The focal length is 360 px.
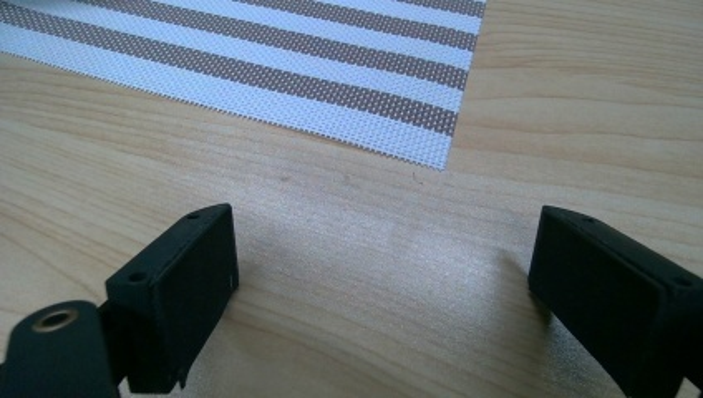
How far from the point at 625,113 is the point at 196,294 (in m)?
0.153

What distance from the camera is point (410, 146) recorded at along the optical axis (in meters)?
0.124

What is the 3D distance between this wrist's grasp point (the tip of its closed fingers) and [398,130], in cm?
3.5

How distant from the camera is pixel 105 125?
0.129 metres

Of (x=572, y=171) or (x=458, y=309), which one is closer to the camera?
(x=458, y=309)

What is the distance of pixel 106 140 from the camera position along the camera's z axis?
126mm

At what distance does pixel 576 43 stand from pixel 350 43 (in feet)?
0.308

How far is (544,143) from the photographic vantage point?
0.125 m

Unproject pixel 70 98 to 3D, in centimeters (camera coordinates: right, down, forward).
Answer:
(-10.6, -3.8, 13.6)

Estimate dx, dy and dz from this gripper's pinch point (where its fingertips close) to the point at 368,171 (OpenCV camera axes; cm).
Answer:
(-0.3, -1.6, 0.7)

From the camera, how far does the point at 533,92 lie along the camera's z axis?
13.6 centimetres

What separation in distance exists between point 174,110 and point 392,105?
0.080m

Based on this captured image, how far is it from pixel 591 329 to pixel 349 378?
0.055m

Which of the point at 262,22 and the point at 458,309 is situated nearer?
the point at 458,309

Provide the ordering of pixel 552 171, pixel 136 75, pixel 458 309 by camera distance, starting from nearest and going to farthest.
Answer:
1. pixel 458 309
2. pixel 552 171
3. pixel 136 75

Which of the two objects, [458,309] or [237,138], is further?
[237,138]

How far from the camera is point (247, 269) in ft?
0.342

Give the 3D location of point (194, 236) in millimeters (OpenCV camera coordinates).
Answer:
(-30, 7, 70)

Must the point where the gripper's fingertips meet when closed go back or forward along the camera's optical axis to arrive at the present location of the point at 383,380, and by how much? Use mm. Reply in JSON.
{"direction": "back", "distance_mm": 22}

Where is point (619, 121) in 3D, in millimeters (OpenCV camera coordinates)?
(97, -28, 129)

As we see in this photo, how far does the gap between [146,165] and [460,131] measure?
4.27 inches

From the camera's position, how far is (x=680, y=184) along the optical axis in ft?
0.384

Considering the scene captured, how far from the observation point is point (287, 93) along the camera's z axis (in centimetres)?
13.6

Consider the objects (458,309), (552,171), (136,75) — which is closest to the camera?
(458,309)

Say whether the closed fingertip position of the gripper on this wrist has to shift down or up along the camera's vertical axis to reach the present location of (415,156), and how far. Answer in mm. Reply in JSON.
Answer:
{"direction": "up", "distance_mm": 21}

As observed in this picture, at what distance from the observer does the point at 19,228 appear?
11.1cm

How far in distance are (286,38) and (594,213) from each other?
0.131 metres
